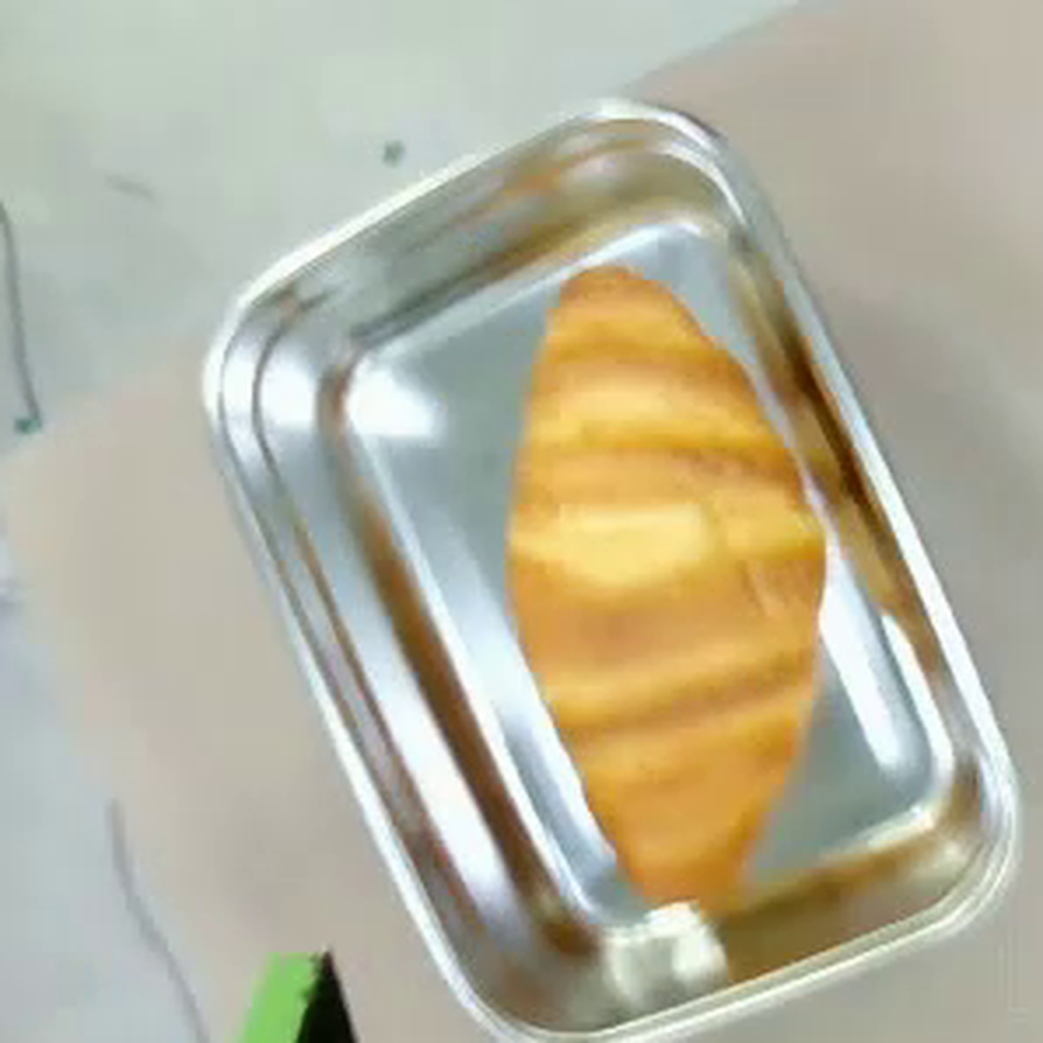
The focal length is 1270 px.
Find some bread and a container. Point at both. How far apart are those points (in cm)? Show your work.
Bread: pixel (659, 607), depth: about 25.9 cm
Container: pixel (313, 348), depth: about 28.4 cm
Difference in the image plane: about 10.0 cm
Depth difference = 28.4 - 25.9 = 2.5 cm
Distance = sqrt(difference in the image plane^2 + depth difference^2) = sqrt(10.0^2 + 2.5^2) = 10.3 cm
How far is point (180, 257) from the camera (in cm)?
129.6
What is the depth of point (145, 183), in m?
1.300
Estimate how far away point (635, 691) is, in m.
0.265
